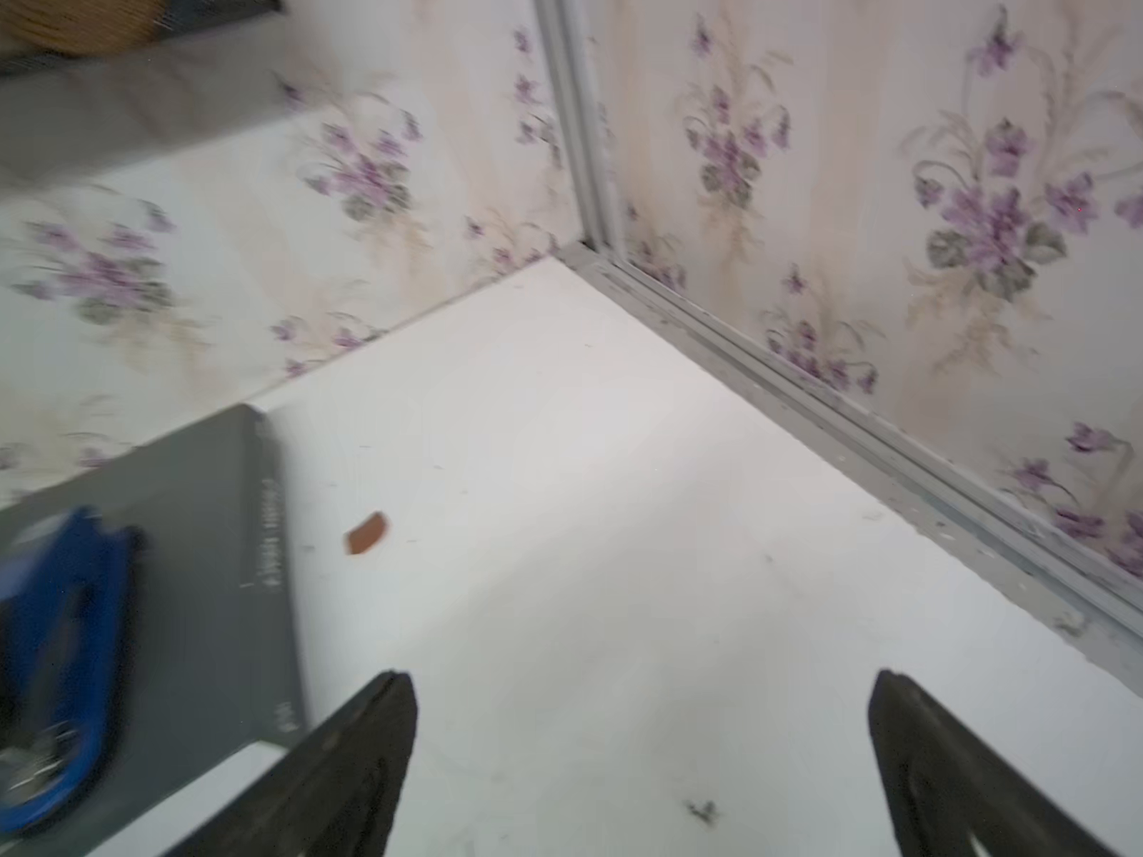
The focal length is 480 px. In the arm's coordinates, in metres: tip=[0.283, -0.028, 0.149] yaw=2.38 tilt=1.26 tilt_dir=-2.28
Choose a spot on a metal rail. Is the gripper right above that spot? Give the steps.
Metal rail: at (906, 461)
Where the gripper would land: (687, 826)
Error right in the image ≈ 0.164 m
Error up in the image ≈ 0.191 m
Image right, in the arm's axes = (cos(yaw), sin(yaw)) = (cos(2.38), sin(2.38)) = (-0.724, 0.690)
Image up, in the arm's axes = (-sin(yaw), cos(yaw)) = (-0.690, -0.724)
Move = error right × image right + error up × image up = 0.164 × (-0.724, 0.690) + 0.191 × (-0.690, -0.724) = (-0.251, -0.025) m
Goal = tip + move = (0.283, -0.028) + (-0.251, -0.025) = (0.032, -0.053) m
Distance to move = √((-0.251)² + (-0.025)²) = 0.252 m
Lined up (within 0.02 m)? 0.252 ≥ 0.02, so no
